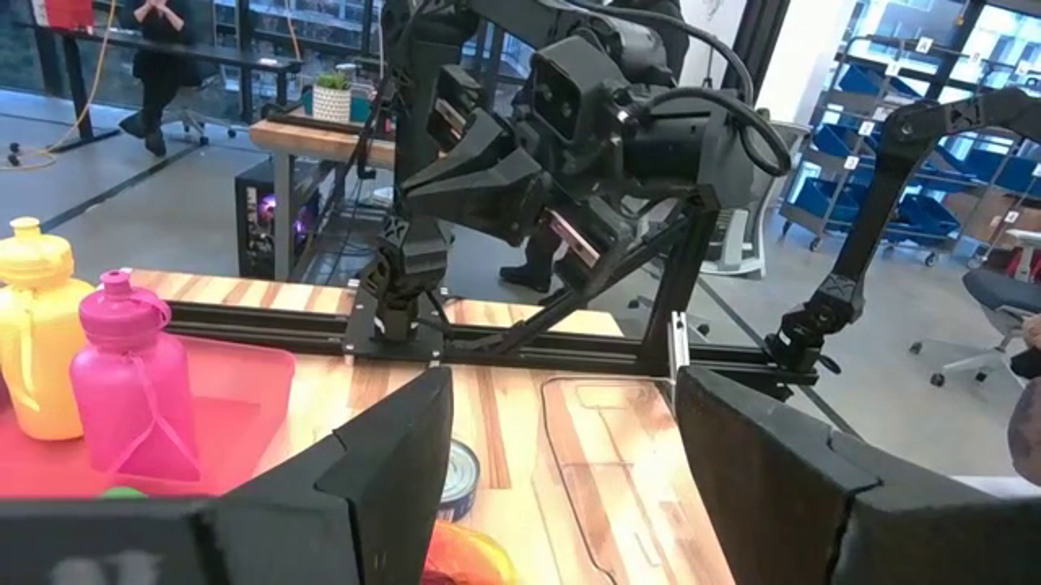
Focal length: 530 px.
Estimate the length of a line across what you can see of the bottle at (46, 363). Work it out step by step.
True span ≈ 17.8 cm
Edges: (46, 236), (46, 439)
Span in the image = 439 − 236 = 203 px
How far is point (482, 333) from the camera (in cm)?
74.5
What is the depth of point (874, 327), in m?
3.37
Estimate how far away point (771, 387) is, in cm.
80.4
